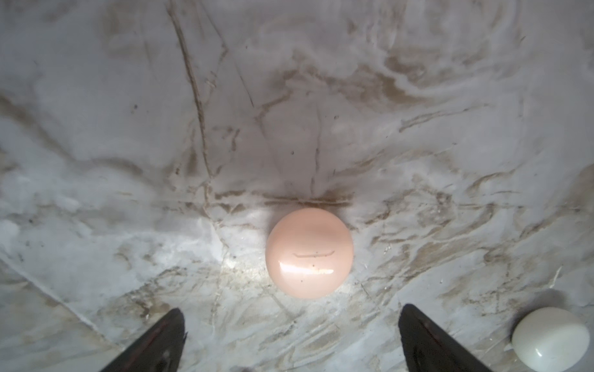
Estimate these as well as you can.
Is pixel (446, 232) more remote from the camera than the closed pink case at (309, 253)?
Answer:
Yes
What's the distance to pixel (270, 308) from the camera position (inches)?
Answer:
~5.5in
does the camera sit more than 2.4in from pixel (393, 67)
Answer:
Yes
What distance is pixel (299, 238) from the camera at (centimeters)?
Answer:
~11.1cm
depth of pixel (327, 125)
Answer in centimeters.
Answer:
~12.0cm
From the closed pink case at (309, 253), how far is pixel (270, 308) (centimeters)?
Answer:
~5.7cm
